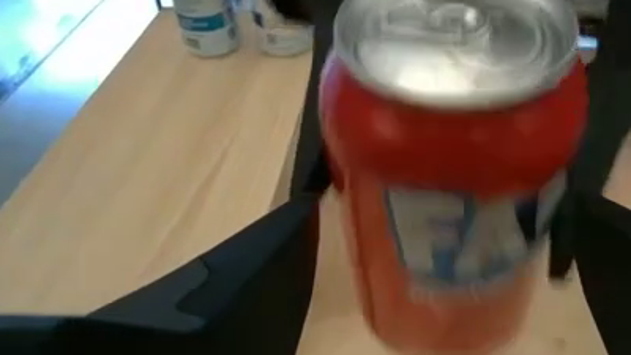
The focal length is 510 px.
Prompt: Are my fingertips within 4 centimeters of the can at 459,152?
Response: yes

